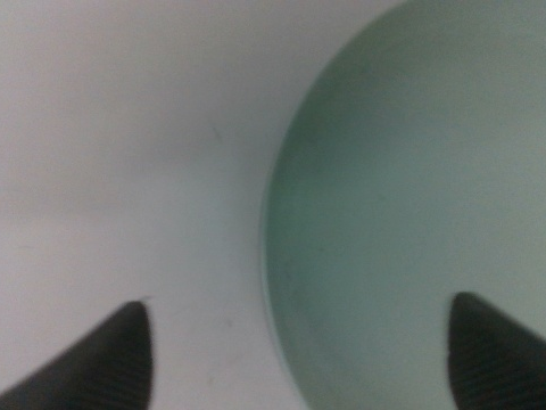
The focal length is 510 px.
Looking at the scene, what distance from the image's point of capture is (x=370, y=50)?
0.195 m

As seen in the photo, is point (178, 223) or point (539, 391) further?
point (178, 223)

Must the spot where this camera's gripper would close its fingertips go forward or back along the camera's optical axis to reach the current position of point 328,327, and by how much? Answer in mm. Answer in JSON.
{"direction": "forward", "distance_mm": 61}

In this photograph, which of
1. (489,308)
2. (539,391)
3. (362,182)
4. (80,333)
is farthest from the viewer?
(362,182)

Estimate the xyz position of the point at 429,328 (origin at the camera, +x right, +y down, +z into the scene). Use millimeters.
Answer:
(59, 46, 193)

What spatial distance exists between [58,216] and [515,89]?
0.589ft

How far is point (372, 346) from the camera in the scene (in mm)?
186

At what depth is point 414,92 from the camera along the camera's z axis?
0.649 feet

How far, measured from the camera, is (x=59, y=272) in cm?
17.1

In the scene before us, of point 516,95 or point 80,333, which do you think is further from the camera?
point 516,95

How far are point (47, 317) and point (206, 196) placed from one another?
0.065 metres

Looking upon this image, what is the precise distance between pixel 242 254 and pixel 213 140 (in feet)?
0.137

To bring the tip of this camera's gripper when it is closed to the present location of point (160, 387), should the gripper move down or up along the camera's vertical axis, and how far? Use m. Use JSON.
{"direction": "down", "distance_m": 0.029}

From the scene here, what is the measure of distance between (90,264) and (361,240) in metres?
0.095

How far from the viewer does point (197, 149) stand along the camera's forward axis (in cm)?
18.2

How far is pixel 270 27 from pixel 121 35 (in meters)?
0.054

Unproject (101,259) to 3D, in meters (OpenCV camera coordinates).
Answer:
(-0.057, 0.018, 0.173)

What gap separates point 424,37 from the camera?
201 mm

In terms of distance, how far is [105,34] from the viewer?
181mm

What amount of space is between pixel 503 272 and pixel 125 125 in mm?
151

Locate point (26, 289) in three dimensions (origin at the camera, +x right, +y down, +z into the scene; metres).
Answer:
(-0.080, 0.027, 0.169)

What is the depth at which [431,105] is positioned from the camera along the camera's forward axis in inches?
7.82

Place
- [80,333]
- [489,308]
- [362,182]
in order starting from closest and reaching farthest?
[489,308] → [80,333] → [362,182]

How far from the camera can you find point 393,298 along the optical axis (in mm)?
190

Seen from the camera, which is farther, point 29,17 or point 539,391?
point 29,17

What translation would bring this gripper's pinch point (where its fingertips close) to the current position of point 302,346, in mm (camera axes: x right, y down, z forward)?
(4, 17, 55)

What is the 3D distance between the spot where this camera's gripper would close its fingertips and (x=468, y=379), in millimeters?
37
